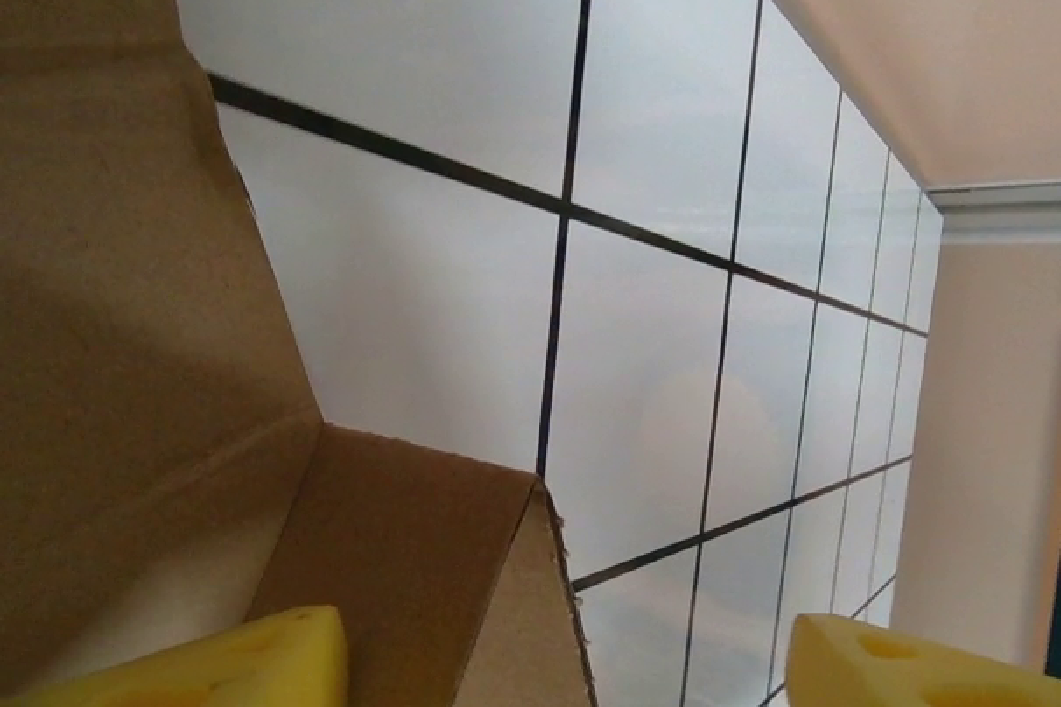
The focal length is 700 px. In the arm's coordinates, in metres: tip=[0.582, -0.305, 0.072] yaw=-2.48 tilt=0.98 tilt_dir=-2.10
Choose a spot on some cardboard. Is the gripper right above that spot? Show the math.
Cardboard: at (165, 431)
Spot straight below the gripper: (321, 555)
Error right in the picture ≈ -0.026 m
Error up in the picture ≈ 0.028 m
Picture right, in the arm's axes = (cos(yaw), sin(yaw)) = (cos(-2.48), sin(-2.48)) = (-0.789, -0.614)
Picture up, in the arm's axes = (-sin(yaw), cos(yaw)) = (0.614, -0.789)
Move = error right · picture right + error up · picture up = -0.026 · (-0.789, -0.614) + 0.028 · (0.614, -0.789) = (0.038, -0.006) m
Goal = tip + move = (0.582, -0.305) + (0.038, -0.006) = (0.620, -0.311) m
Distance to move = √(0.038² + (-0.006)²) = 0.038 m
Lined up (within 0.02 m)? 0.038 ≥ 0.02, so no
